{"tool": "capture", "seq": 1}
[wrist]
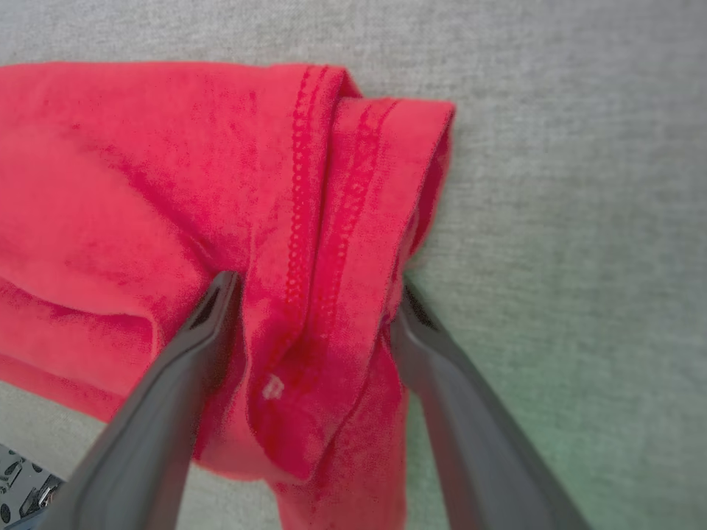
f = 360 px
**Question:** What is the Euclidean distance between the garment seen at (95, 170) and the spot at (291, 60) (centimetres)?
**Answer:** 7.4 centimeters

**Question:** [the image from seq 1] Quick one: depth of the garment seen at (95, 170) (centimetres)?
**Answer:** 10.9 centimeters

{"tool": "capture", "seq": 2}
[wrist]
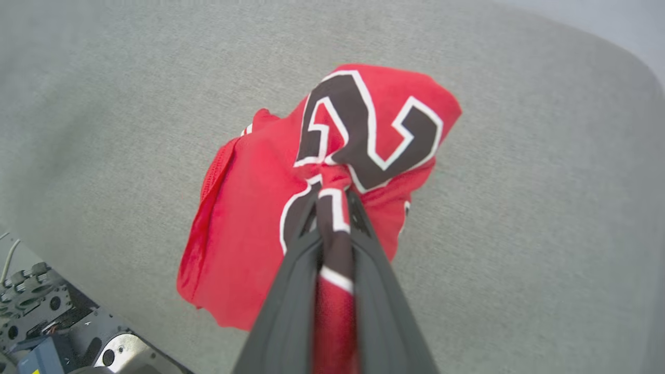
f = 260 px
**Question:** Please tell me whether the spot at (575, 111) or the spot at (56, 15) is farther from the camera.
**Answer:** the spot at (56, 15)

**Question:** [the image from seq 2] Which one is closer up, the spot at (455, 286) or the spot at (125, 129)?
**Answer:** the spot at (455, 286)

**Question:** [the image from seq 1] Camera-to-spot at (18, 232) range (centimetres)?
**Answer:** 11.6 centimeters

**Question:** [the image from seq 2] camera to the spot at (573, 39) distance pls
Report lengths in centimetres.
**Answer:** 28.0 centimeters

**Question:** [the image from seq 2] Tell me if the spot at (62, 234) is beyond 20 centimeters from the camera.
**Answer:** yes

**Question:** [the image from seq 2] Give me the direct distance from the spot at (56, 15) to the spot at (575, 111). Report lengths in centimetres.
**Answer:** 68.2 centimeters

